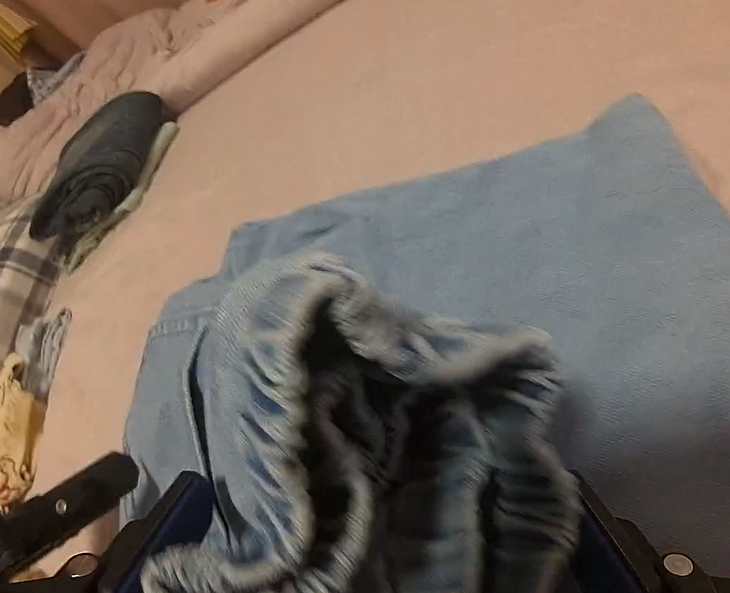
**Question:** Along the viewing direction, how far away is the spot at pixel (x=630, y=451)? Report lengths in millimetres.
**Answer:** approx. 99 mm

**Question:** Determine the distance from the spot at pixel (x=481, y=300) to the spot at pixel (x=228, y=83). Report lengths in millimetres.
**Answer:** approx. 589 mm

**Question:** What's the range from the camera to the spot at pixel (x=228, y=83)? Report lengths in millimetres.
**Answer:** approx. 574 mm

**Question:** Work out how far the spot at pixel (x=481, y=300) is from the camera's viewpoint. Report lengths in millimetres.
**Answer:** approx. 148 mm

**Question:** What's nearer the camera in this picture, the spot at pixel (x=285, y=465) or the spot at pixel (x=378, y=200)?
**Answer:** the spot at pixel (x=285, y=465)

